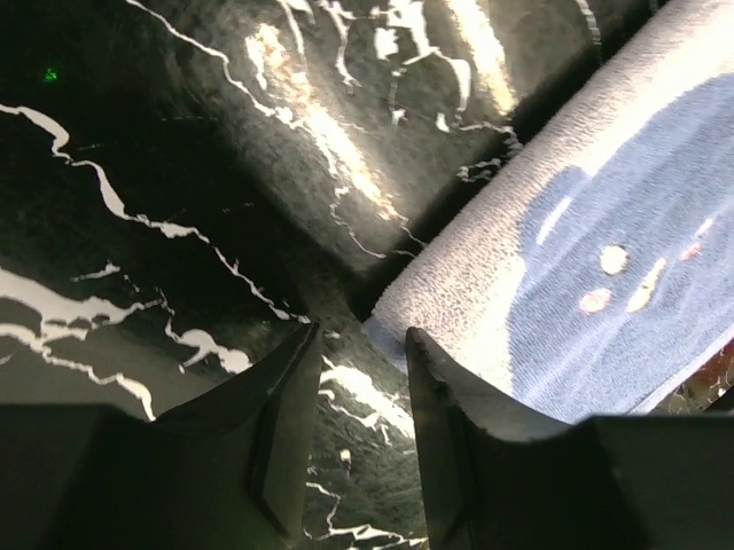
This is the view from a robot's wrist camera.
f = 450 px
[request] What's the depth of pixel (221, 221) in this frame?
[reply] 12.7 centimeters, roughly.
[request] Tell me the distance between pixel (619, 407) and pixel (149, 380).
[reply] Roughly 25.5 centimeters in a straight line.
[request] So how far away from us is the towel at (619, 229) in this picture?
[reply] Approximately 18.4 centimeters.
[request] Between pixel (221, 221) and the towel at (619, 229), what's the distance?
[reply] I'd say 15.7 centimeters.
[request] the depth at pixel (619, 407)?
[reply] 26.4 centimeters or so.
[request] Which sits further from the lens, pixel (250, 335) or pixel (273, 458)?
[reply] My answer is pixel (250, 335).
[request] In this picture, how far from the camera is pixel (708, 55)?
[reply] I'd estimate 15.3 centimeters.
[request] what's the real distance pixel (708, 55) to pixel (420, 409)
[reply] Roughly 15.7 centimeters in a straight line.
